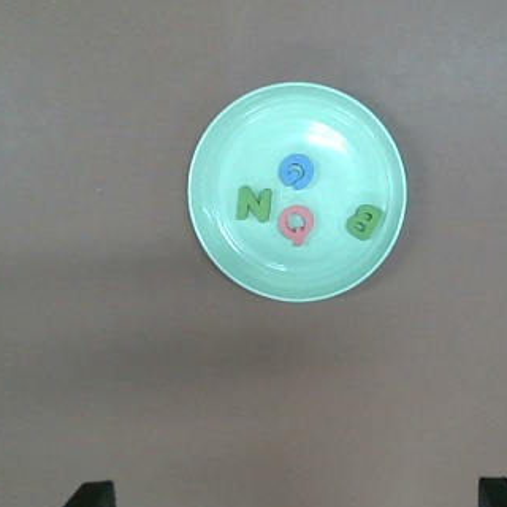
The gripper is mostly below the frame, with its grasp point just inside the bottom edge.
The arm brings its fingertips to the plate at column 297, row 194 by translating the gripper 0.023 m to the left, 0.080 m up and 0.425 m forward.
